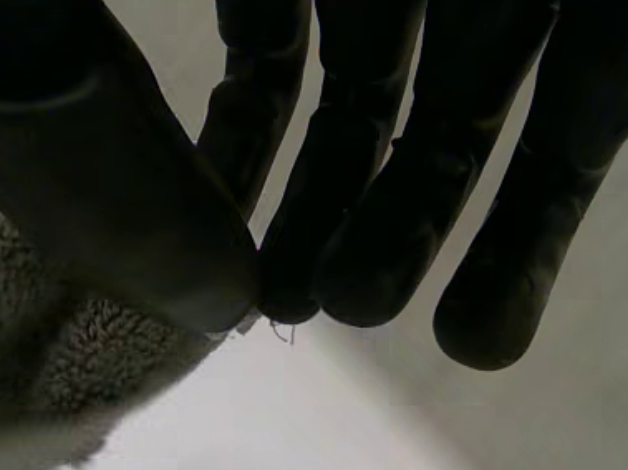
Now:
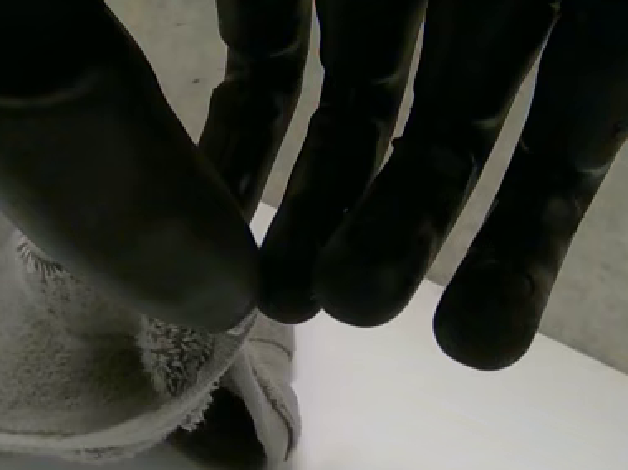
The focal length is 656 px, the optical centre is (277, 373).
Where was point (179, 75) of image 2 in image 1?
[187, 57]
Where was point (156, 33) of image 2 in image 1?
[179, 6]
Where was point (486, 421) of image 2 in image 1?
out of view
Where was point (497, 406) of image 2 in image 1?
out of view
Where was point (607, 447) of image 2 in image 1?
out of view
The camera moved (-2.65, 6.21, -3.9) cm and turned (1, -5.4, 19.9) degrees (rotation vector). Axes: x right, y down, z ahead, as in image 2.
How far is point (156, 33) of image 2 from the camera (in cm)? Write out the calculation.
Match in image 1: (179, 6)
Lens distortion: small
With the camera's turn undone = (179, 6) rotated by (-1, 5.4, -19.9) degrees = (127, 70)
Shift in y = 70 − 33 = 37 px
Pixels from centre = 70 − 373 = -303 px
Depth = (focal length × move down − pixels from centre × move ahead) ÷ shift = (656 × 6.21 − (-303) × (-3.9)) ÷ 37 = (4073.76 − 1181.7) ÷ 37 = 2892.06 ÷ 37 = 78.2 cm
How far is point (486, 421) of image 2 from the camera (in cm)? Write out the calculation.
Match in image 1: out of view, so can't triangulate
Depth by eye ≈ 47.8 cm
